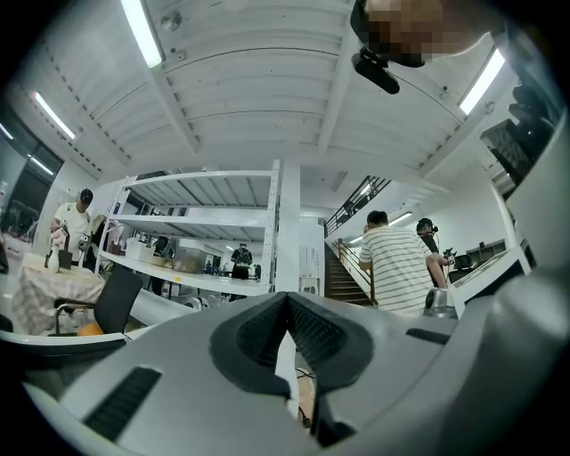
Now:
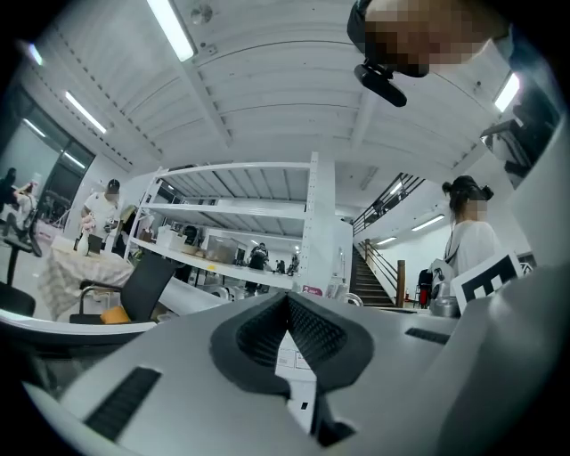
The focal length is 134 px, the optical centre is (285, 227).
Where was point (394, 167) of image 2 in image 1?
[360, 170]
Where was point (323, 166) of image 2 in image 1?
[289, 172]
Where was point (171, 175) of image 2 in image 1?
[138, 185]
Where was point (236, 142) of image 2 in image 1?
[204, 148]
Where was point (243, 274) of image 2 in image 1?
[208, 285]
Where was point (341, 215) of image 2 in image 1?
[315, 216]
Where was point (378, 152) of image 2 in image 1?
[344, 157]
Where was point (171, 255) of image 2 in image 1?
[139, 268]
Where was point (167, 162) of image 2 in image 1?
[136, 169]
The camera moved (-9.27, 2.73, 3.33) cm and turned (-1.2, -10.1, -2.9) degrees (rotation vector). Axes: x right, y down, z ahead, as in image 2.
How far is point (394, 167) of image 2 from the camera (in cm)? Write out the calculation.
In image 1: (360, 170)
Lens distortion: too large to triangulate
Depth ≈ 149.1 cm
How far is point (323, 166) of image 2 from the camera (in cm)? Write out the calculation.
In image 1: (289, 172)
Lens distortion: small
With the camera's turn undone = (289, 172) rotated by (1.2, 10.1, 2.9) degrees = (316, 168)
Parallax in x = 316 − 323 = -7 px, too small to triangulate
Depth ≈ 144.8 cm
